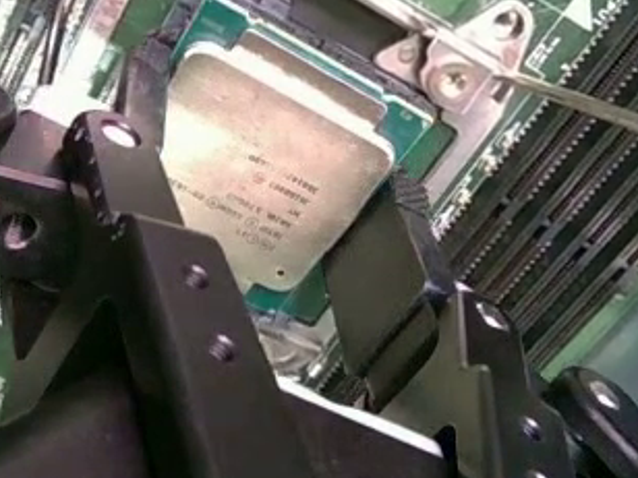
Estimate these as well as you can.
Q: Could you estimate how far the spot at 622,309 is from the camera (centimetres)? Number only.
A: 18.5
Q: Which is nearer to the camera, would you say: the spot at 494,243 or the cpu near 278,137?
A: cpu near 278,137
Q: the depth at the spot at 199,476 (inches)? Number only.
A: 2.6
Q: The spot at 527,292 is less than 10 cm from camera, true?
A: Nope
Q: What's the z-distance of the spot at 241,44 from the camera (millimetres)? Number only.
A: 137
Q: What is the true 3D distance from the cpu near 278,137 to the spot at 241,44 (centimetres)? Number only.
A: 1.7
